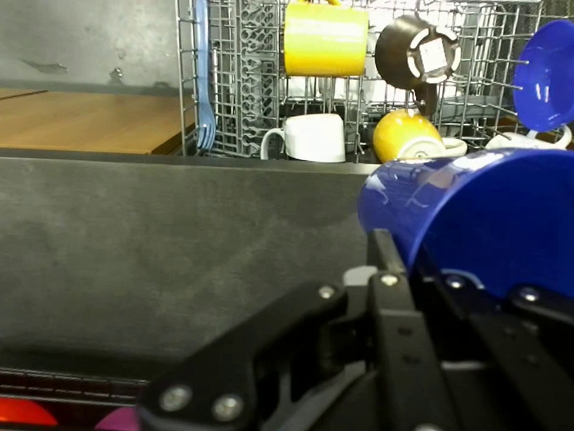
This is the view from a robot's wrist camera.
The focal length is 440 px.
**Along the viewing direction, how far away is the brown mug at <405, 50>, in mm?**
508

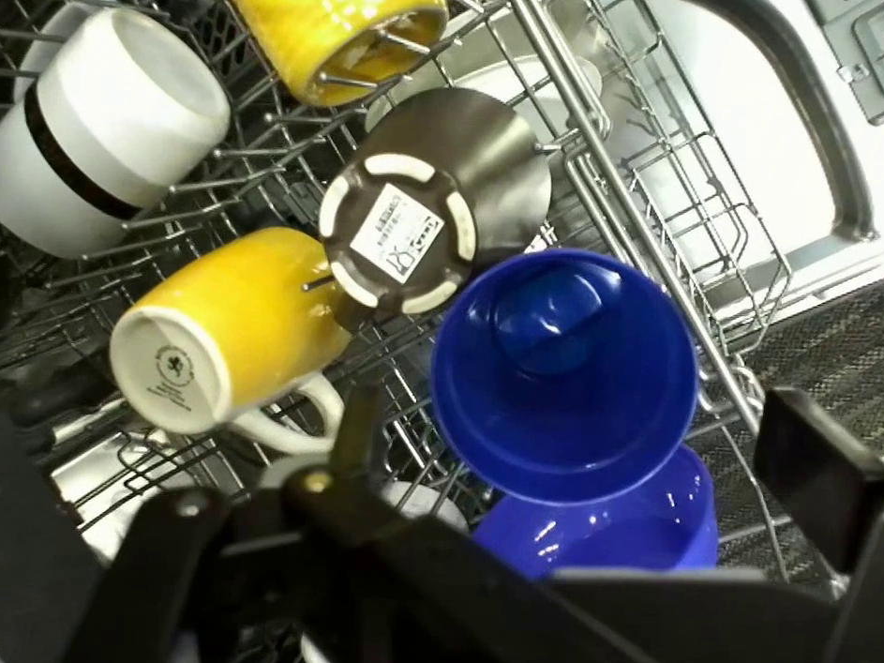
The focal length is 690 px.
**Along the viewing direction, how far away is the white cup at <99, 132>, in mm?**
326

